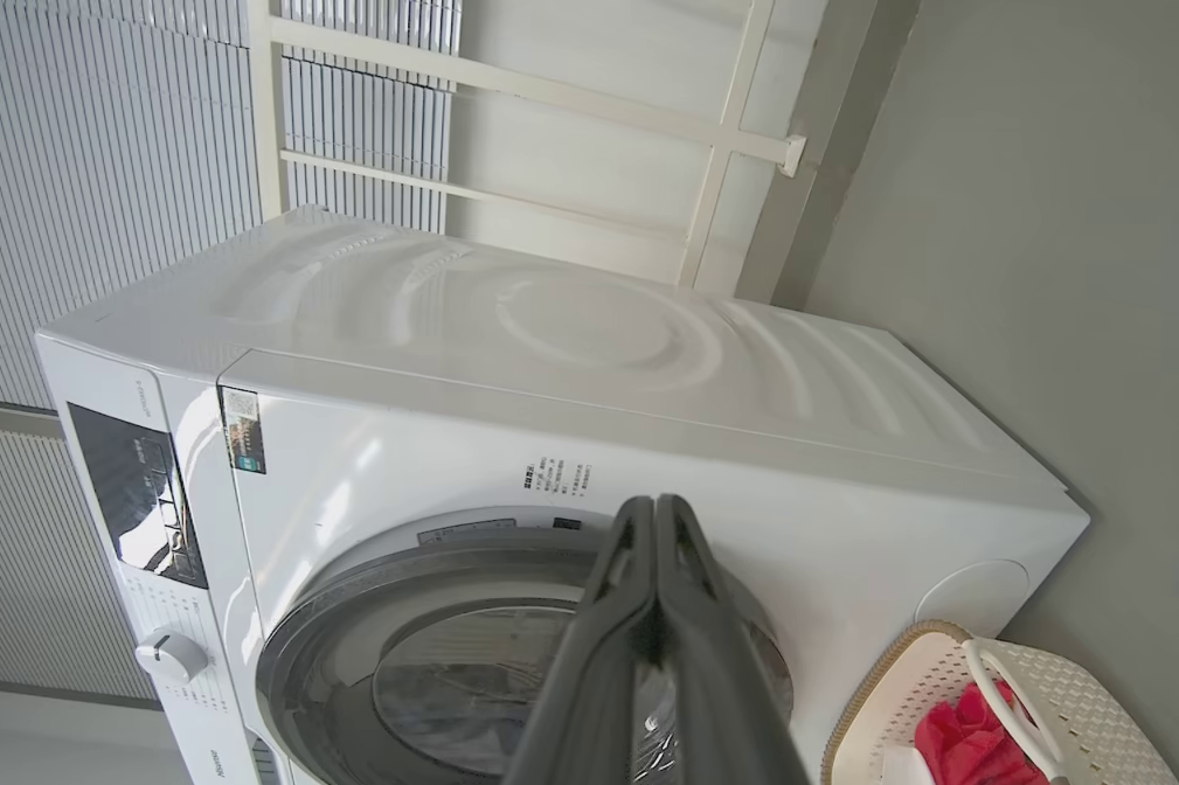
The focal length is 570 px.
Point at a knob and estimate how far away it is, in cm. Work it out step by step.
Position in the image: (172, 657)
Edge pixels: (149, 634), (193, 678)
Size in pixels = √((193 - 149)² + (678 - 634)²) = 62 px
Real size ≈ 6.4 cm
Distance = focal length · real size / size in pixels = 570 · 6.4 / 62 = 58.8 cm
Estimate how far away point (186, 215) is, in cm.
128.2
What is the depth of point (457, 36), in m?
1.19
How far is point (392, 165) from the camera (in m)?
1.30
